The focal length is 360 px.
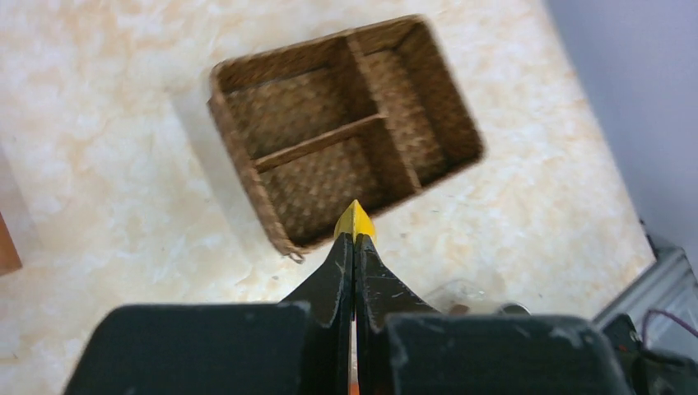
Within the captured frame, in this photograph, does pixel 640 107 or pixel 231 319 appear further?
pixel 640 107

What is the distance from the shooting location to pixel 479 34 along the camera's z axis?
0.555 m

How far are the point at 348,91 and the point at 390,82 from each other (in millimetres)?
84

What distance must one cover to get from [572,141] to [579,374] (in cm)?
67.9

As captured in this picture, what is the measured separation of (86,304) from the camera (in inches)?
12.64

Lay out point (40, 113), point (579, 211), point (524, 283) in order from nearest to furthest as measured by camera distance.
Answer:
point (40, 113) → point (524, 283) → point (579, 211)

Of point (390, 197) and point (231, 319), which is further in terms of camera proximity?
point (390, 197)

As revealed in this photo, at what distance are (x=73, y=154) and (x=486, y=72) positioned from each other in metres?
0.540

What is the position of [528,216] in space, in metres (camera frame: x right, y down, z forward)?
(0.265, 0.028, 0.539)

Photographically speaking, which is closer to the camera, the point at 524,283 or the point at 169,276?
the point at 169,276

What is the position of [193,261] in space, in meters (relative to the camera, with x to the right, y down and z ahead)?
(-0.163, 0.065, 0.359)

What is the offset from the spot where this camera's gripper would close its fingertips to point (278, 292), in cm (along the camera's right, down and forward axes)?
(-8.3, 8.4, 23.7)

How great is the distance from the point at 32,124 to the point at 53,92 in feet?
0.117

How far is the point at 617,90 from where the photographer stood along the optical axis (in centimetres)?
65.0

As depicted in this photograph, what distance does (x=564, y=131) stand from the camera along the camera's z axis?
596 mm

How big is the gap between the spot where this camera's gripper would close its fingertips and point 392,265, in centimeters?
30.3

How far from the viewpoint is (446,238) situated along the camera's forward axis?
477 millimetres

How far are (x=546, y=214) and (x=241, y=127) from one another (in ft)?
1.535

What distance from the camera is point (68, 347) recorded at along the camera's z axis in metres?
0.312

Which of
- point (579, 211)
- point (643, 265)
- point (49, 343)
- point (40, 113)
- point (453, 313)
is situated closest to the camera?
point (49, 343)

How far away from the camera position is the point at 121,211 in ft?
1.121

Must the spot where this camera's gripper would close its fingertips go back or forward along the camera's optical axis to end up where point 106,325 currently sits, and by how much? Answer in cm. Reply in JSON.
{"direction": "back", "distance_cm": 11.6}

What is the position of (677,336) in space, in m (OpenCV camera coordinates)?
(0.578, 0.248, 0.630)

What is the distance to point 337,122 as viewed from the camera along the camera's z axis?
439 mm

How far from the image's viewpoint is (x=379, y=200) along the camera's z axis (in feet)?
1.465

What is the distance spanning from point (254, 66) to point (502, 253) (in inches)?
16.07

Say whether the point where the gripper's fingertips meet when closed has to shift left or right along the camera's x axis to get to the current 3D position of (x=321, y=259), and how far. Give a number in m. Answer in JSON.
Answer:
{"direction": "left", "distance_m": 0.038}
